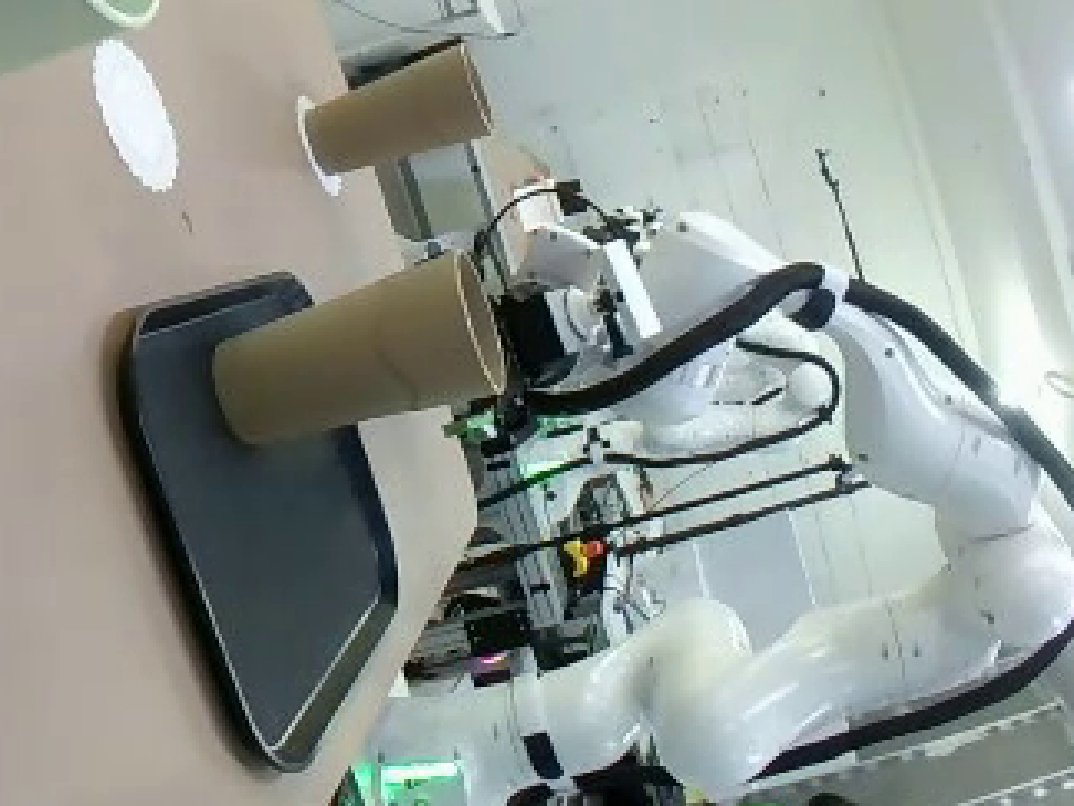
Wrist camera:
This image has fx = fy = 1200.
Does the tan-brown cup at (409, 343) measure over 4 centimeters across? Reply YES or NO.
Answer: YES
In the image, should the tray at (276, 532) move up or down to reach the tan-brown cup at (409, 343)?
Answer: up
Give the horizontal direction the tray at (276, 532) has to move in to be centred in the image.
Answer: right
